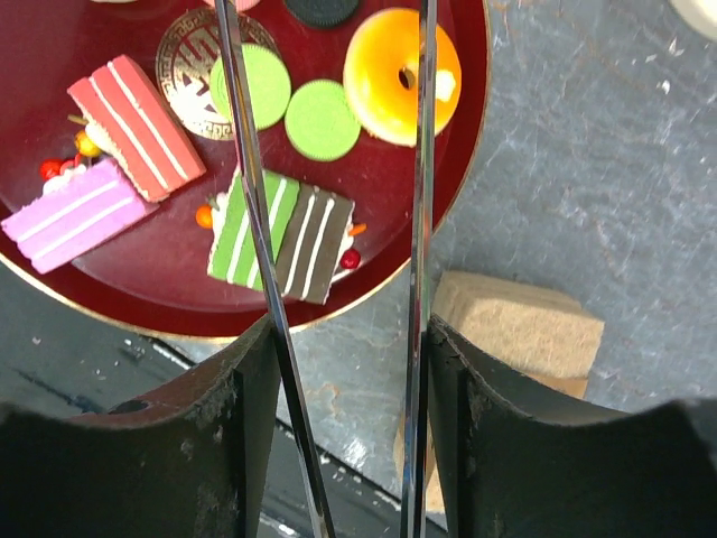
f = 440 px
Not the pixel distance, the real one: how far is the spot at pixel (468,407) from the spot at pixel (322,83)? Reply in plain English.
The segment joining the spot at pixel (468,407) and the spot at pixel (322,83) has a length of 21.3cm.
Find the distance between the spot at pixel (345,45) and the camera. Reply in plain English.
The camera sees the spot at pixel (345,45) at a depth of 25.3cm.
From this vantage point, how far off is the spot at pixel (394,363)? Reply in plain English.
The camera sees the spot at pixel (394,363) at a depth of 31.3cm.
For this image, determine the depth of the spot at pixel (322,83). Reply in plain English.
From the viewpoint of this photo, the spot at pixel (322,83) is 24.8cm away.
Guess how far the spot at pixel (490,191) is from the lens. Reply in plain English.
Along the camera's viewing axis, the spot at pixel (490,191) is 29.6cm out.
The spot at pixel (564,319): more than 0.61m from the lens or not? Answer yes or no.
No.
